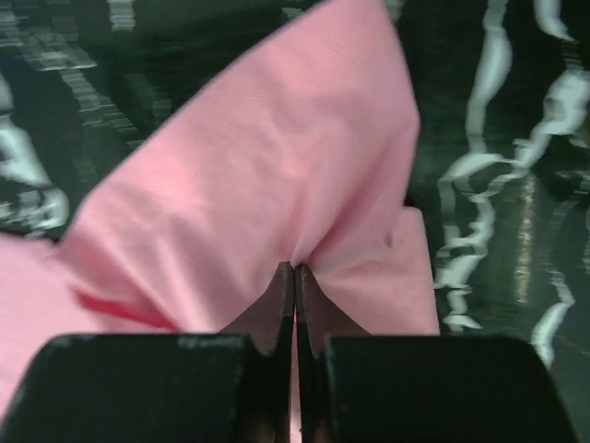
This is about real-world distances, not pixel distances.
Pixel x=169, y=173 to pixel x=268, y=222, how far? about 4.6cm
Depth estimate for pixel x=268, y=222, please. about 14.9cm
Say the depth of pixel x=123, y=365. about 3.2cm
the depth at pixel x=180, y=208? about 15.3cm
